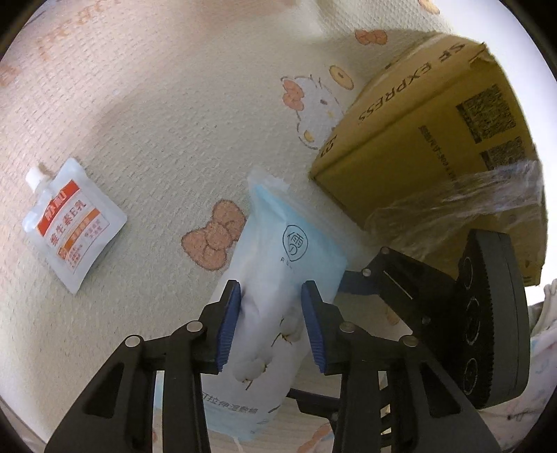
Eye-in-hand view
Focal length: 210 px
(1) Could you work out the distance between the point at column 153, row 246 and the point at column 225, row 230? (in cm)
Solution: 5.3 cm
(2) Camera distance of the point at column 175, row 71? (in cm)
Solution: 14.6 cm
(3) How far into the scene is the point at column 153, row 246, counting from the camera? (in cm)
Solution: 12.6 cm
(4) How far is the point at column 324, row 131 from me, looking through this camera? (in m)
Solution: 0.214 m
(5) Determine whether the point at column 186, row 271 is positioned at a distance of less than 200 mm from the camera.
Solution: Yes
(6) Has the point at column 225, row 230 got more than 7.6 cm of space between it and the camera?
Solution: Yes
